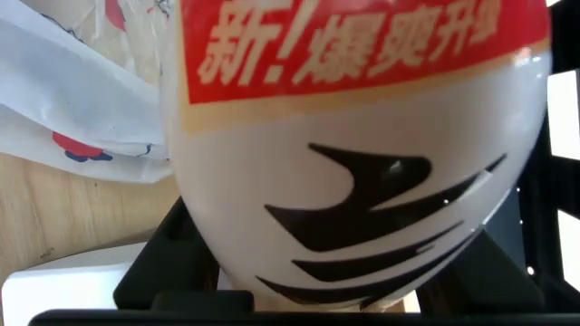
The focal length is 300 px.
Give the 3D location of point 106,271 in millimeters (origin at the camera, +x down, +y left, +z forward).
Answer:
(40, 66, 110)

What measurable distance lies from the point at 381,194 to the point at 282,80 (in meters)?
0.027

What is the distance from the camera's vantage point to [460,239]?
0.064m

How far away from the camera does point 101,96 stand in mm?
131

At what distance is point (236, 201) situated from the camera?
61 mm

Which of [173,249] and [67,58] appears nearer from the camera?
[173,249]

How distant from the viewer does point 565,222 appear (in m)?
2.168

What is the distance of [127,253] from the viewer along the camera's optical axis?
0.127 metres

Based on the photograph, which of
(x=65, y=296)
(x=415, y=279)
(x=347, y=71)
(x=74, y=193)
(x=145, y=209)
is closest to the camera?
(x=347, y=71)

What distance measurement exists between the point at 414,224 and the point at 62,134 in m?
0.138

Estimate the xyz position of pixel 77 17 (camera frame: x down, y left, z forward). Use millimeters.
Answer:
(-81, 116, 165)

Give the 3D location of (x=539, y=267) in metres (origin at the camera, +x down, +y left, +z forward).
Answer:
(0.810, -1.956, 2.300)

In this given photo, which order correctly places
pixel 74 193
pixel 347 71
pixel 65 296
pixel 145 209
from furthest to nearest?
pixel 145 209
pixel 74 193
pixel 65 296
pixel 347 71

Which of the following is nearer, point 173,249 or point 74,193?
point 173,249

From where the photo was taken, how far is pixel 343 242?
0.200 feet

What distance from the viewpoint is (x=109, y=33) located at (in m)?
0.188

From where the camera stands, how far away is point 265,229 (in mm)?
62

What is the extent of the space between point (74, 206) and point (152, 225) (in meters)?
0.055

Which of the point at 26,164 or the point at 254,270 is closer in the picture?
the point at 254,270

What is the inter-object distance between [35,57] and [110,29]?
0.096m

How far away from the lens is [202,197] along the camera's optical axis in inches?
2.54

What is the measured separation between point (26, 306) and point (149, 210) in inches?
3.38

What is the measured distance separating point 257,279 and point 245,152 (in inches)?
1.39
